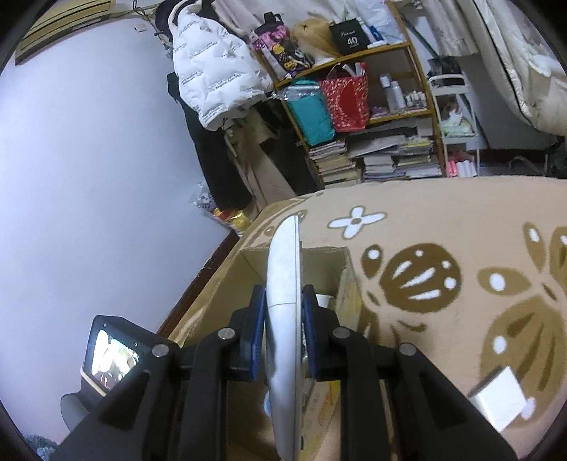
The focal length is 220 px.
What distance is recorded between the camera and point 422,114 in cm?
72.1

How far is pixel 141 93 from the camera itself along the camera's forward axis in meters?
0.852

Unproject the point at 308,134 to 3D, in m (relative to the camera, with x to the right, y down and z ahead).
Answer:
(0.120, -0.484, 0.967)

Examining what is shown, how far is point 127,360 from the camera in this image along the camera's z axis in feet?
0.323

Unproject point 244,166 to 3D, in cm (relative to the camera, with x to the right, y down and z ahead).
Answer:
(-20.3, -35.3, 107.8)

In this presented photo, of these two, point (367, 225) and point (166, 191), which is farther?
point (166, 191)

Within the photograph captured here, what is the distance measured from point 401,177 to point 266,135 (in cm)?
73.2

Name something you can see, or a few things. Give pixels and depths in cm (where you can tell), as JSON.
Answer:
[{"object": "small white box", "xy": [500, 401]}, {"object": "slim silver-grey remote control", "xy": [284, 284], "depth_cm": 10.9}]

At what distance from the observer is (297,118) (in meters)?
0.925

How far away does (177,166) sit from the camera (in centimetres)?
108.8

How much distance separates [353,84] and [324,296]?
842mm

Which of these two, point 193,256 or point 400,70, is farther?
point 193,256

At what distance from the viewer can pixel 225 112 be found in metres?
0.715

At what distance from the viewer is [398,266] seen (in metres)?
0.278

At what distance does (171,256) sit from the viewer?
108.9 centimetres

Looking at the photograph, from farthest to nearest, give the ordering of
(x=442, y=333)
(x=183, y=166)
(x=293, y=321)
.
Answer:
1. (x=183, y=166)
2. (x=442, y=333)
3. (x=293, y=321)

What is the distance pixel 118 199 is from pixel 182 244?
1.475 ft

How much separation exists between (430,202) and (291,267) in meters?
0.355
